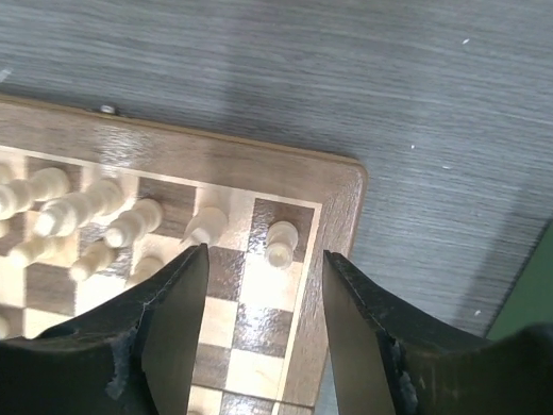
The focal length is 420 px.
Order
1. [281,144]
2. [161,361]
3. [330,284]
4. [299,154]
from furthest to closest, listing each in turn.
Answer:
[281,144] > [299,154] > [330,284] > [161,361]

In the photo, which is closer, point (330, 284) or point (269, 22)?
point (330, 284)

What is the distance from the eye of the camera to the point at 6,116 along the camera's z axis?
8.21 inches

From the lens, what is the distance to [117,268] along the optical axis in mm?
226

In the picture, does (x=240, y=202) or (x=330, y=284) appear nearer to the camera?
(x=330, y=284)

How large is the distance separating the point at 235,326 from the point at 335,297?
12.6 centimetres

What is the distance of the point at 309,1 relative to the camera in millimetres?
209

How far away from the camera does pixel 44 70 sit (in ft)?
0.740

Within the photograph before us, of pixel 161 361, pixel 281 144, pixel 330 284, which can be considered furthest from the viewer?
pixel 281 144

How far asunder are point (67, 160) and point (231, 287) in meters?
0.108

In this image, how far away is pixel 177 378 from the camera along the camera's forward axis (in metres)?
0.103

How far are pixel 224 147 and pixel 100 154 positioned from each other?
6.4cm

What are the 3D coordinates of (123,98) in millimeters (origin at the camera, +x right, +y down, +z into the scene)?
(-84, -60, 227)

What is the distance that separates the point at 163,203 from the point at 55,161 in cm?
6.0

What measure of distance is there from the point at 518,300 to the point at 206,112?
20.0cm

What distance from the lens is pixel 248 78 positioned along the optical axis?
0.220 m

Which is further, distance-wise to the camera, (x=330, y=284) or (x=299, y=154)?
(x=299, y=154)

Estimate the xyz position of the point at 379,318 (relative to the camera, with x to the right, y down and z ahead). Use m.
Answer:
(0.021, 0.022, 0.084)

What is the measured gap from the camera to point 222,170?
0.685 feet

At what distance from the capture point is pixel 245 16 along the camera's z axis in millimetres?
213

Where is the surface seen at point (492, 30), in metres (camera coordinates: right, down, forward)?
(0.108, -0.088, 0.208)

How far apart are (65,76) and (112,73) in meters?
0.027

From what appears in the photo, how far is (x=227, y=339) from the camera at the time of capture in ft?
0.762
